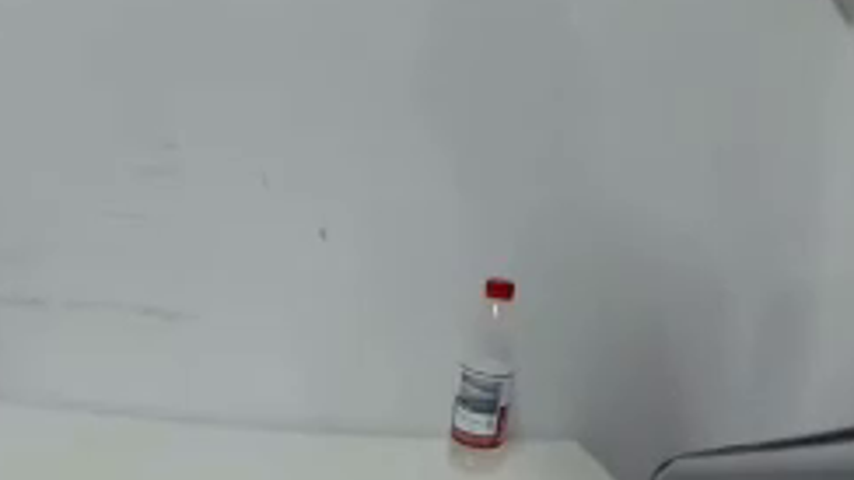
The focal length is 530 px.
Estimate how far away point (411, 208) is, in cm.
67.2
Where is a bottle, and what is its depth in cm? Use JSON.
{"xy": [484, 376], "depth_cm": 58.5}
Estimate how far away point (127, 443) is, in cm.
58.2
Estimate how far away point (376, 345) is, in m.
0.683
